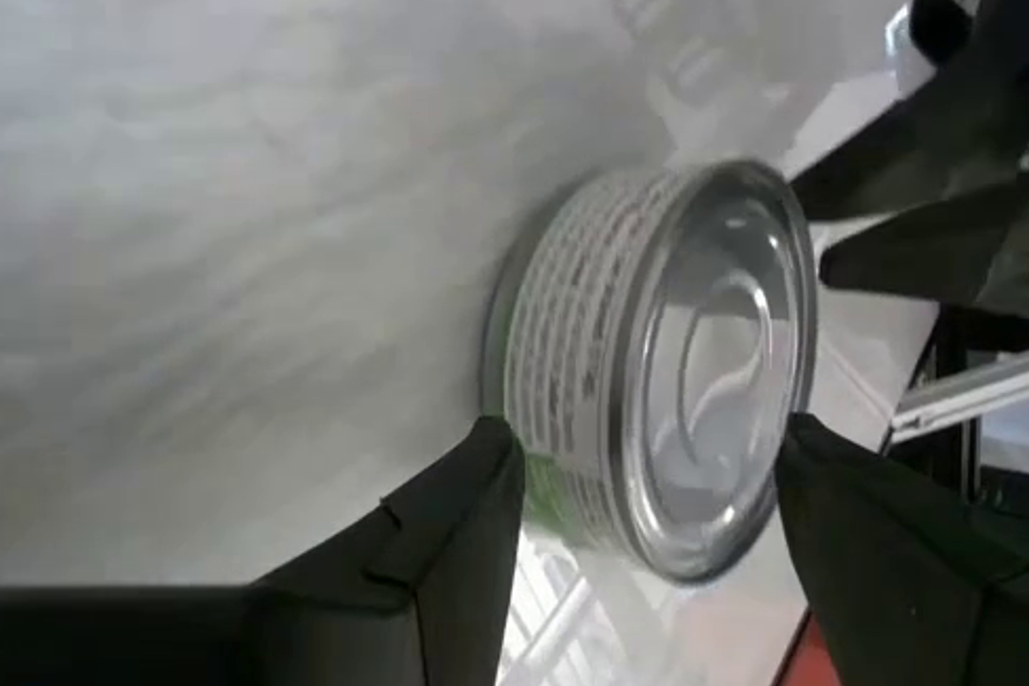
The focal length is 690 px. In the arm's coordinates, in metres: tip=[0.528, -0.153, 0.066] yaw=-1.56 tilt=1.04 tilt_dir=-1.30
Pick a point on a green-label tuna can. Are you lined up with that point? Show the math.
Green-label tuna can: pixel (650, 345)
Going straight down, the gripper lands at: (615, 447)
Offset right in the image: about 0.008 m
Offset up in the image: about 0.016 m
Image right, in the arm's axes = (cos(yaw), sin(yaw)) = (cos(-1.56), sin(-1.56)) = (0.011, -1.000)
Image up, in the arm's axes = (-sin(yaw), cos(yaw)) = (1.000, 0.011)
Move = offset right * image right + offset up * image up = 0.008 * (0.011, -1.000) + 0.016 * (1.000, 0.011) = (0.016, -0.008) m
New position = tip + move = (0.528, -0.153) + (0.016, -0.008) = (0.544, -0.161) m
Distance to move = sqrt(0.016^2 + (-0.008)^2) = 0.018 m
Lined up (within 0.02 m)? 0.018 < 0.02, so yes
